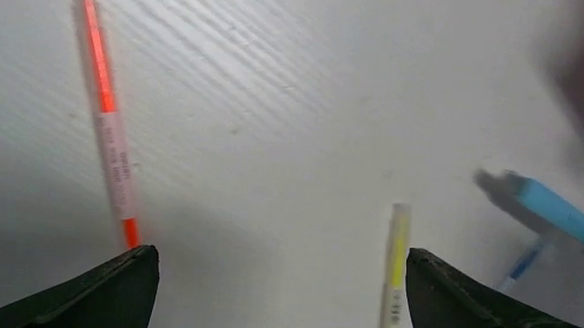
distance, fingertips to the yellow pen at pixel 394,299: 7 in.
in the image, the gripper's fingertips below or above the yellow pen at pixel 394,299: Above.
